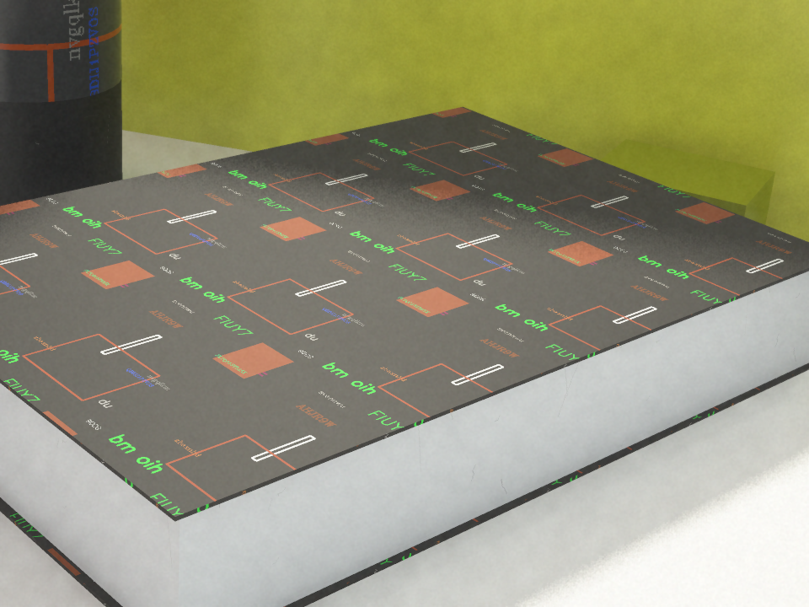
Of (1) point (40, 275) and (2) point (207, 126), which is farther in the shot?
(2) point (207, 126)

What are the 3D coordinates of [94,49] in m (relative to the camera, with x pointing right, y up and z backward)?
(-0.095, 0.078, -0.456)

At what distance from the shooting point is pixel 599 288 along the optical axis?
371mm

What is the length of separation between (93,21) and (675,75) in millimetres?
189

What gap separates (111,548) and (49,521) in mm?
25

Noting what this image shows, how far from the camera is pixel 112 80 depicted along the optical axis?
469 millimetres

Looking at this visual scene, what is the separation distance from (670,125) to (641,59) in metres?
0.024

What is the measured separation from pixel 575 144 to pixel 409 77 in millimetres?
62

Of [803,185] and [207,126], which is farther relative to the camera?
[207,126]

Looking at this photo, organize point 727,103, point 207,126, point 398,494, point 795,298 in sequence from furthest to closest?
point 207,126, point 727,103, point 795,298, point 398,494

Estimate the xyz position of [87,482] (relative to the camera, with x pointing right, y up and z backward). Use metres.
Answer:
(-0.063, -0.035, -0.293)

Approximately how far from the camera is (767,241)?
16.09 inches

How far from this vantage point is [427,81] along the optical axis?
51.5 centimetres

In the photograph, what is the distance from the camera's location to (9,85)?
0.447 m

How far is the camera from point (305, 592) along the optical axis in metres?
0.302

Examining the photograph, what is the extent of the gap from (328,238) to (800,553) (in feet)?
0.466

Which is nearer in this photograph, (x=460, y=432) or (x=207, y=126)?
(x=460, y=432)

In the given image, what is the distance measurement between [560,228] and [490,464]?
9.8cm

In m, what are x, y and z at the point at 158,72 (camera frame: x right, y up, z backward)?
(-0.090, 0.084, -0.542)

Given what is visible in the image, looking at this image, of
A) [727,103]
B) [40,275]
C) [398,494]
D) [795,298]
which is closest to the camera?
[398,494]

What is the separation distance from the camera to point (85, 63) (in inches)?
17.92

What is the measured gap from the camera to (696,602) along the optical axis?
31.2cm

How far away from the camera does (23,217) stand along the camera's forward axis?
0.386 metres
